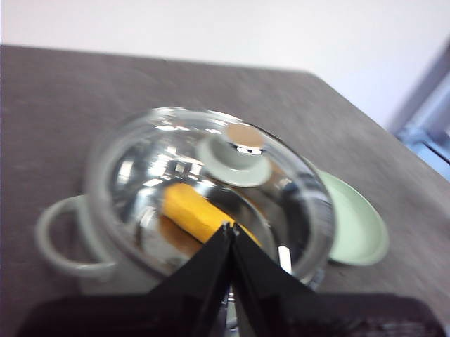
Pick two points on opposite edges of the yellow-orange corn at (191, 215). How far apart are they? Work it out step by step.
Actual size ≈ 4.2 cm
Endpoints: (182, 227), (205, 198)
Apparent size = √((205 − 182)² + (227 − 198)²) = 37 px
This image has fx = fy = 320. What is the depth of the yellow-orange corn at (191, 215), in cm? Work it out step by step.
Distance = focal length × actual size ÷ apparent size = 320 × 4.2 ÷ 37 = 36.3 cm
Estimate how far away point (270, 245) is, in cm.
39.3
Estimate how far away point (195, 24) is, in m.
0.824
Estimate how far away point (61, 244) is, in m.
0.361
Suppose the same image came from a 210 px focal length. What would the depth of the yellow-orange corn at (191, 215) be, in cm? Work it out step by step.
Distance = focal length × actual size ÷ apparent size = 210 × 4.2 ÷ 37 = 23.8 cm
